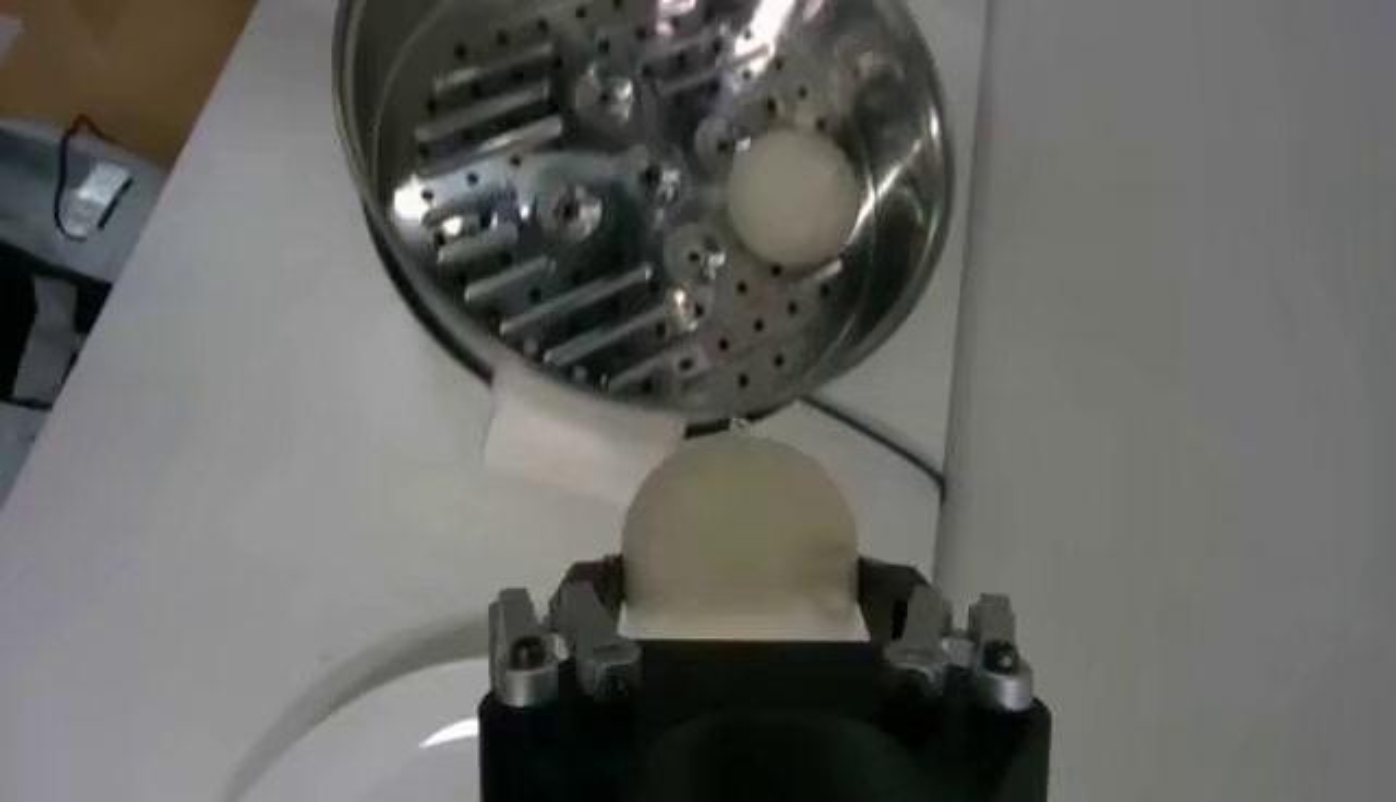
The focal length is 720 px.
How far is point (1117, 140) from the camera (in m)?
0.493
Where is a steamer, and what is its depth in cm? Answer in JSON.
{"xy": [524, 240], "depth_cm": 37.1}
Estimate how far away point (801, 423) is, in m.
0.550
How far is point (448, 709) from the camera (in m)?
0.427
